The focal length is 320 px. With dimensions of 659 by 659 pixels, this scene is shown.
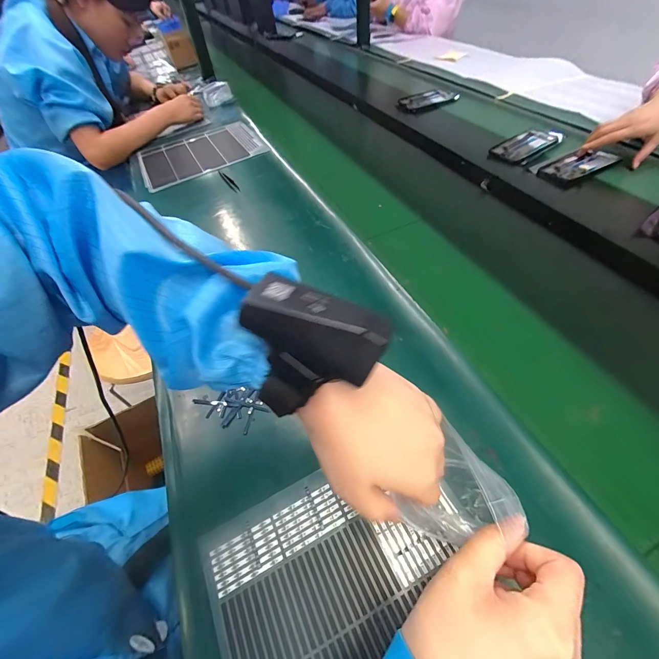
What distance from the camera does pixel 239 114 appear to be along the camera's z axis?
3.209 feet

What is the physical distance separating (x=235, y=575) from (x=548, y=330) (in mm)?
517

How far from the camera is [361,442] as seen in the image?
7.43 inches

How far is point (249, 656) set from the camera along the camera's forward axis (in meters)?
0.254

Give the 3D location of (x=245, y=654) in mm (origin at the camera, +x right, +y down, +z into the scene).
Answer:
(-66, 256, 255)

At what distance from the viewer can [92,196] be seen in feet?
0.553

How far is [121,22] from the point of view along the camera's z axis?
0.853m

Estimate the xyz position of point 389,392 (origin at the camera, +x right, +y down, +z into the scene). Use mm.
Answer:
(38, 40, 202)

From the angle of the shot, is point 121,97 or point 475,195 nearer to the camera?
point 475,195

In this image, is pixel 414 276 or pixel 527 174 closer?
pixel 414 276

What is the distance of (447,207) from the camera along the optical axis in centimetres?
69.1

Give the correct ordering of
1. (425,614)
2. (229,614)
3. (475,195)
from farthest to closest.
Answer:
1. (475,195)
2. (229,614)
3. (425,614)

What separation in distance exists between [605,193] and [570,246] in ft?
0.724

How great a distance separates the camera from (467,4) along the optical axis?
4.776ft

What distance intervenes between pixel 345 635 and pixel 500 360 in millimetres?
405

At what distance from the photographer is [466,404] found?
13.73 inches

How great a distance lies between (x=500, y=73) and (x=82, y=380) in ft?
6.363

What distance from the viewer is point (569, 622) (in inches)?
6.52

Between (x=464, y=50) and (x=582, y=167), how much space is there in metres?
0.888

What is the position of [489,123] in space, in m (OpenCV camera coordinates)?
(0.484, -0.625, 0.979)

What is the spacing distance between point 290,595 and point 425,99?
1.189m

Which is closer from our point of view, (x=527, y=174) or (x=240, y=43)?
(x=527, y=174)

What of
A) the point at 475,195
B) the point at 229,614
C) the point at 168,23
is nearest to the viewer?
the point at 229,614
